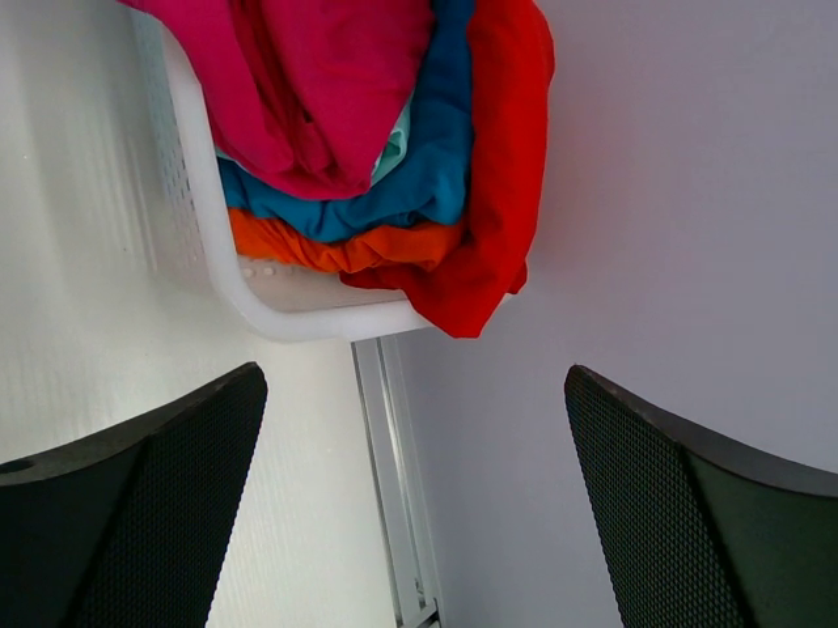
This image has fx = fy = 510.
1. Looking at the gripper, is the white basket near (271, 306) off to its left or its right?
left
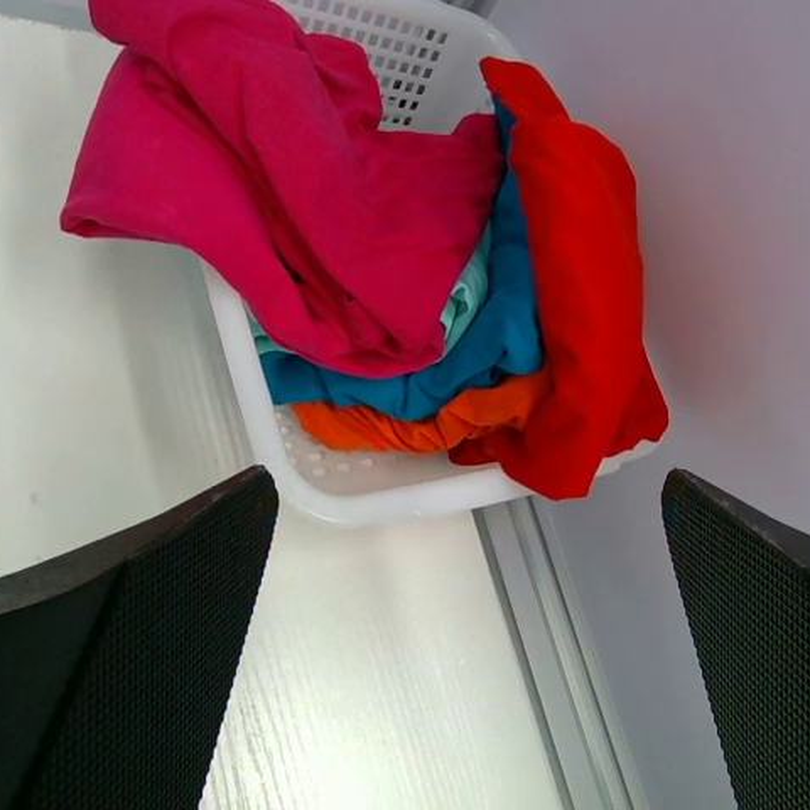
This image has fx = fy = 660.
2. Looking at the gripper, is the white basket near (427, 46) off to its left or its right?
left
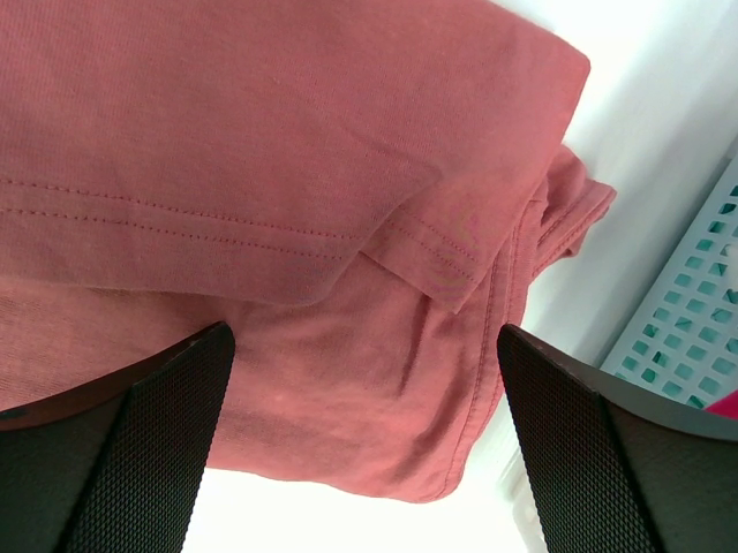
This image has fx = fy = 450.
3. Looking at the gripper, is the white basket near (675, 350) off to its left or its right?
right
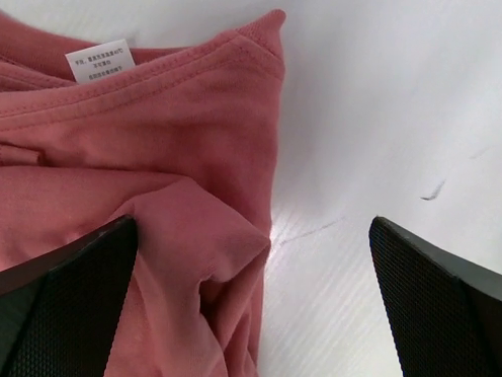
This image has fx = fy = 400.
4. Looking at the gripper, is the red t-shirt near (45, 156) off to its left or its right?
left
